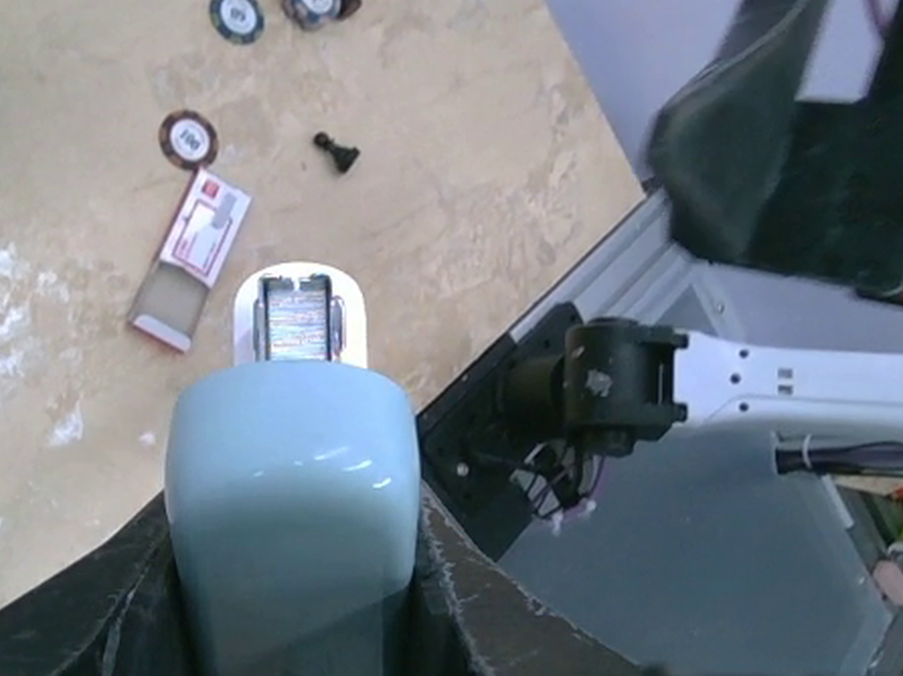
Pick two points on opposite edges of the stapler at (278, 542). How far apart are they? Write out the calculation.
True span ~ 2.7 cm
Opposite edges: (173, 542), (414, 542)
Span in pixels = 414 - 173 = 241 px
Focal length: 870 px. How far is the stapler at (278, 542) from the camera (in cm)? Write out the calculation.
Depth = focal length * true span / span in pixels = 870 * 2.7 / 241 = 9.7 cm
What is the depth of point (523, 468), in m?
0.658
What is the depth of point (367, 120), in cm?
64.6
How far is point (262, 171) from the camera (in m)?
0.589
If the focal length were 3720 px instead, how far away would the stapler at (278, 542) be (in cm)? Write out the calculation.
Depth = focal length * true span / span in pixels = 3720 * 2.7 / 241 = 41.7 cm
